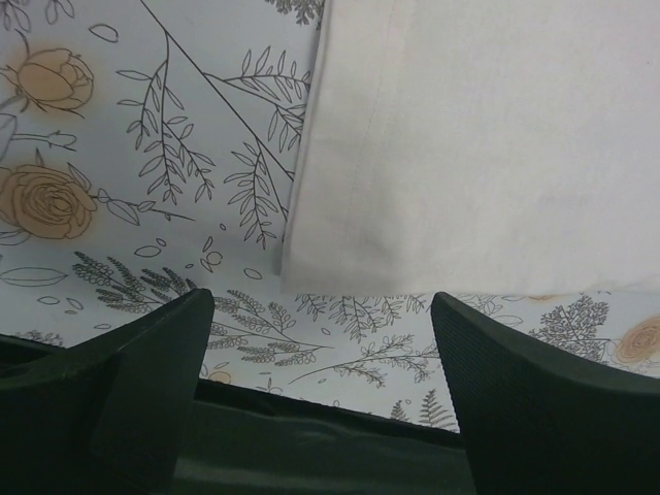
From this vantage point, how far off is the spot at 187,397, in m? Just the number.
0.125
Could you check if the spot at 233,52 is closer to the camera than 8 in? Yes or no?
yes
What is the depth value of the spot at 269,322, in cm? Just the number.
17.6
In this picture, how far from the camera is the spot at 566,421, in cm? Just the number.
6.6
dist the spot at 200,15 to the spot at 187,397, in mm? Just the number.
112
